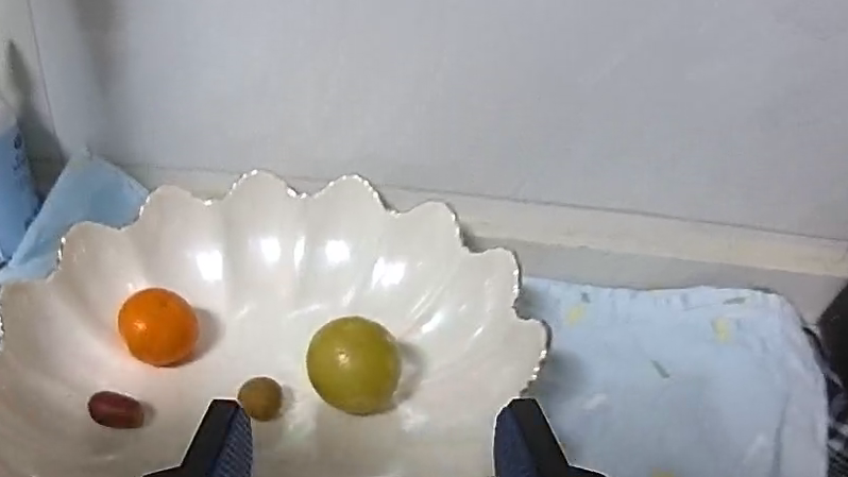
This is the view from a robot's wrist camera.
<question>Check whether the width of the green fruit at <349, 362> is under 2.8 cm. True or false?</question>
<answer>false</answer>
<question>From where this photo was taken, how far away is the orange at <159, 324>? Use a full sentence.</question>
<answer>The orange at <159, 324> is at a depth of 34.4 cm.</answer>
